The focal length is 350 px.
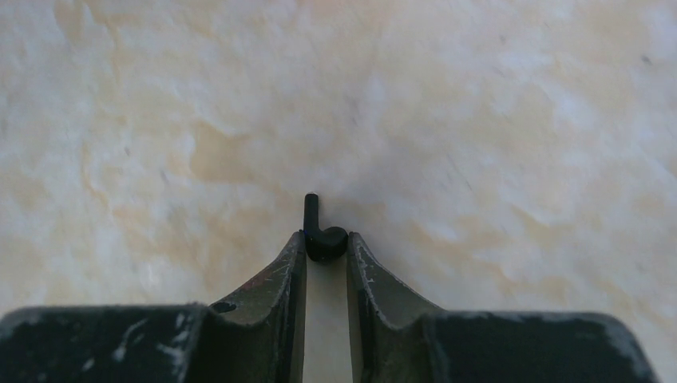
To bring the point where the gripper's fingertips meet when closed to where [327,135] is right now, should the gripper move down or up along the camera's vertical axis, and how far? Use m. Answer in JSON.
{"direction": "up", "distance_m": 0.048}

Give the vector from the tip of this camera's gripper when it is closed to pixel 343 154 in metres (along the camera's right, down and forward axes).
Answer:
(0.006, -0.039, 0.010)

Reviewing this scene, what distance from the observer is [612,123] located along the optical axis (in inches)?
6.02

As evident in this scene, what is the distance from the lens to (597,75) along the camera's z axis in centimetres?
15.7

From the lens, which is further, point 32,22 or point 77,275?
point 32,22

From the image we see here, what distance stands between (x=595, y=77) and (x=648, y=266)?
3.38 inches

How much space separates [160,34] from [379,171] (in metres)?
0.132

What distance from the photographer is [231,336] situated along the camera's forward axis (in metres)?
0.039

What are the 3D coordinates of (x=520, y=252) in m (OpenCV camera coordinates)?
(0.078, 0.025, 0.147)

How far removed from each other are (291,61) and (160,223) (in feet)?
0.325

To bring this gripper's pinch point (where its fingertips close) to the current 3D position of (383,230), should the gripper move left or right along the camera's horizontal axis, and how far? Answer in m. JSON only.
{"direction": "right", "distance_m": 0.024}

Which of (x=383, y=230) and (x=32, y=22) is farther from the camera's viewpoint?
(x=32, y=22)

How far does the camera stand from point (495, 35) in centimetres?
16.3

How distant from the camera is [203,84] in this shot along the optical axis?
16.9cm

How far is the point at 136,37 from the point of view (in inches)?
6.89

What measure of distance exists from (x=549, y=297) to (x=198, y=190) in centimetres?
16.2

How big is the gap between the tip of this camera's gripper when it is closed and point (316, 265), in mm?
13

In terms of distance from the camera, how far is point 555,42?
0.526 feet

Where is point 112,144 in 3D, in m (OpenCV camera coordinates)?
(-0.110, -0.024, 0.167)

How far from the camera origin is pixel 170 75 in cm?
17.1

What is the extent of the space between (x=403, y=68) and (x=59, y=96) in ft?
0.568

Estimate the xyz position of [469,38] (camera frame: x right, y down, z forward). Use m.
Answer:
(0.062, -0.074, 0.163)

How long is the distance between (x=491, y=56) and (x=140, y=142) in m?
0.173

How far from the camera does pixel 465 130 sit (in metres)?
0.157
